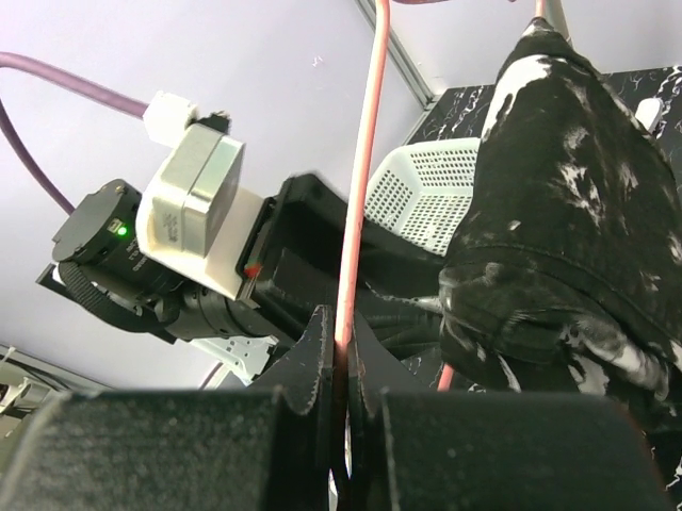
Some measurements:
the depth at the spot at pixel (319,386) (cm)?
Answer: Roughly 7.7 cm
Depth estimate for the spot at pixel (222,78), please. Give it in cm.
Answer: Roughly 83.3 cm
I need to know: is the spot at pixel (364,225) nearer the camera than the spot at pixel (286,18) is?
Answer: Yes
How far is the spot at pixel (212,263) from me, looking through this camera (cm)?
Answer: Roughly 20.3 cm
